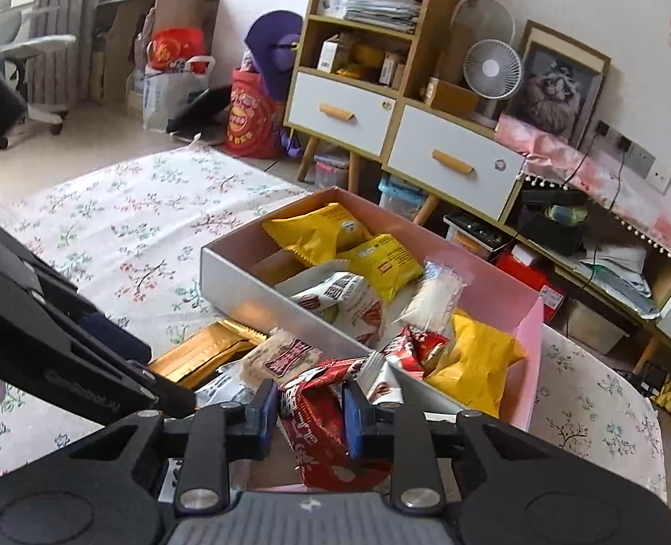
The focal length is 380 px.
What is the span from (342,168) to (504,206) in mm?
543

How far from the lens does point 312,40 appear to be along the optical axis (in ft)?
3.50

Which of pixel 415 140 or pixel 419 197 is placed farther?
pixel 419 197

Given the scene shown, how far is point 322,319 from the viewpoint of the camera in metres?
0.25

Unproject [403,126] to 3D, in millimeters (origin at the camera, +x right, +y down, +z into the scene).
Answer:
(197, -417, 1002)

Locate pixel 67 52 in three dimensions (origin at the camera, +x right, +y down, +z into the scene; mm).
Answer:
(-1524, -1352, 1494)

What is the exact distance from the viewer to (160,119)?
149.8 centimetres

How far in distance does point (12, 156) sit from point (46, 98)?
0.69 m

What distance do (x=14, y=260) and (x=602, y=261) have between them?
1.11 m

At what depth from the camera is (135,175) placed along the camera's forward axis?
438 millimetres

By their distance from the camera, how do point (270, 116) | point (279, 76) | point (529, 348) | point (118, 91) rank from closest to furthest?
point (529, 348)
point (279, 76)
point (270, 116)
point (118, 91)

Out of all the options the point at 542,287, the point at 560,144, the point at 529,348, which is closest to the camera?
the point at 529,348

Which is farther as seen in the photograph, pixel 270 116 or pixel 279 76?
pixel 270 116

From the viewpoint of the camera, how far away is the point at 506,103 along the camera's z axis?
1003 millimetres

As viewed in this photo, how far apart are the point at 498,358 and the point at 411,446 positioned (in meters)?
0.20

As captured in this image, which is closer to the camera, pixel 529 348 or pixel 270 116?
pixel 529 348

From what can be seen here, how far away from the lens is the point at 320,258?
0.31 meters

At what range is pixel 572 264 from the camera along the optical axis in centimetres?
85.5

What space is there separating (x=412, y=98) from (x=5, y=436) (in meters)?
1.14

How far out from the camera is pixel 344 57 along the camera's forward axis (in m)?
1.09

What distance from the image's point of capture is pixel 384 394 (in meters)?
0.18

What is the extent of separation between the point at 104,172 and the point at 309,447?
0.48 metres

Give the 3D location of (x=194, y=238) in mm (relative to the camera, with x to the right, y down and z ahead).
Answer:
(-137, -35, 351)
